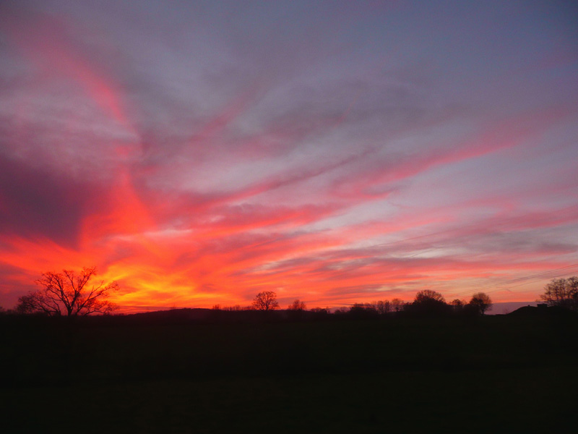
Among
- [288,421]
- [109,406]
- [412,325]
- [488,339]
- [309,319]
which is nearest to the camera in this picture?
[288,421]

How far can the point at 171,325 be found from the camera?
201ft

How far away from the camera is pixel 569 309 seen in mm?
41875

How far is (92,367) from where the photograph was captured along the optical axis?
31625 mm

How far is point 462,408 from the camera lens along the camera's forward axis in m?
17.0

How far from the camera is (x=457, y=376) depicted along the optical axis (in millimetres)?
26344

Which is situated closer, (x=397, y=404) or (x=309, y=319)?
(x=397, y=404)

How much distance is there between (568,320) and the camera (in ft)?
128

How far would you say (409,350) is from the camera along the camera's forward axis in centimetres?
3791

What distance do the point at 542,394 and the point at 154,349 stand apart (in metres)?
33.6

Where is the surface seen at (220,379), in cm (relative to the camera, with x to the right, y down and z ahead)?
(-524, 1244, 2898)

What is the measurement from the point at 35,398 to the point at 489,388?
26392mm

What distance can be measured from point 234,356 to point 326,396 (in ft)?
49.4

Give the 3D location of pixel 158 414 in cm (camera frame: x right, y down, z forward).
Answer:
(-592, 897, 1716)

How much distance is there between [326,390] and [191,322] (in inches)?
1832

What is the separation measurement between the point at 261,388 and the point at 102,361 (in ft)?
57.8

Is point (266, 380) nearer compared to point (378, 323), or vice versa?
point (266, 380)

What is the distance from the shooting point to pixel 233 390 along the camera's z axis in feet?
76.2

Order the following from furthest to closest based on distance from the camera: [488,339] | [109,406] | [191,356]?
1. [488,339]
2. [191,356]
3. [109,406]

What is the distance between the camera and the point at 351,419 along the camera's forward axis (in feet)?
51.7

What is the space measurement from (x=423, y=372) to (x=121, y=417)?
70.6 ft

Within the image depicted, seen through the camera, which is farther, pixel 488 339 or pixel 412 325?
pixel 412 325

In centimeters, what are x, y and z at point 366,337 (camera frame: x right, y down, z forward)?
(900, 1394, 4378)
